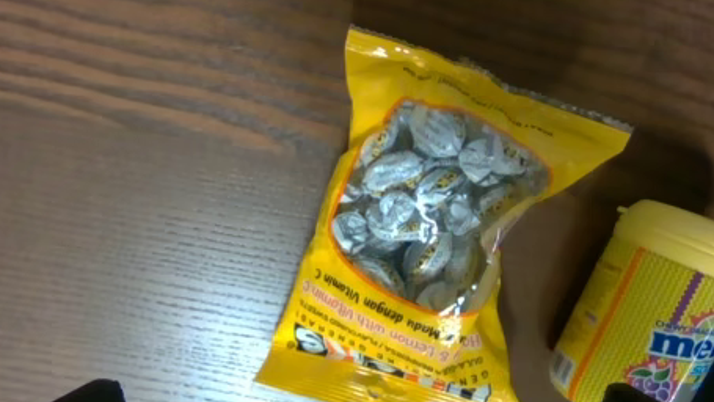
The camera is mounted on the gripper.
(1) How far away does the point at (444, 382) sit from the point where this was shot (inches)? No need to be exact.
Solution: It's 9 in away.
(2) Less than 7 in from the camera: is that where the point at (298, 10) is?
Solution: No
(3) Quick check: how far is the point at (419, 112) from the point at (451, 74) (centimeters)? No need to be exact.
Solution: About 2 cm, straight-line.
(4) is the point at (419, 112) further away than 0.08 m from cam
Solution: Yes
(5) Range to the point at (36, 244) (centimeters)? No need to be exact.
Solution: The depth is 23 cm.
